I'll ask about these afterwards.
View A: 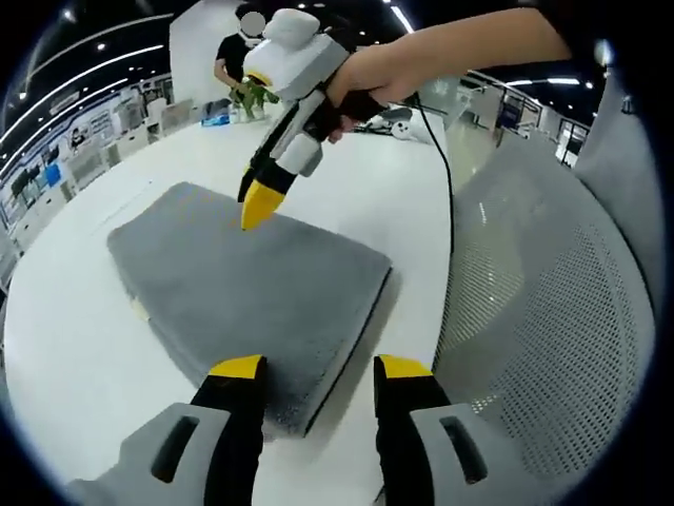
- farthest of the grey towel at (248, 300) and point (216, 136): point (216, 136)
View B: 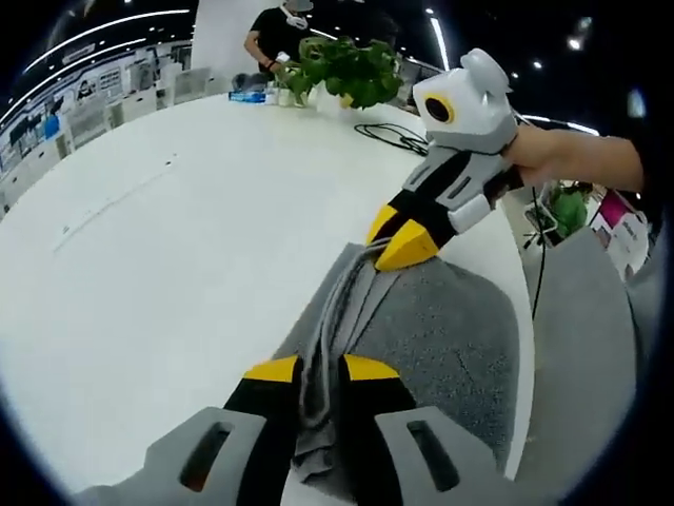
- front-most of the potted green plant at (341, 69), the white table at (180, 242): the white table
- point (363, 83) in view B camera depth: 470 mm
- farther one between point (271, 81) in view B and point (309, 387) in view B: point (271, 81) in view B
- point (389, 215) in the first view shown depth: 289 mm
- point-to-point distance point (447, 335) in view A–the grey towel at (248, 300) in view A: 169 mm
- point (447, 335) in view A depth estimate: 169 mm
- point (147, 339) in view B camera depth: 112 mm
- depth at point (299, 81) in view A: 129 mm
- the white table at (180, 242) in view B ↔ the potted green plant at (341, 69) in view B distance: 593 mm
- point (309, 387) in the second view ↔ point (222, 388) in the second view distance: 58 mm
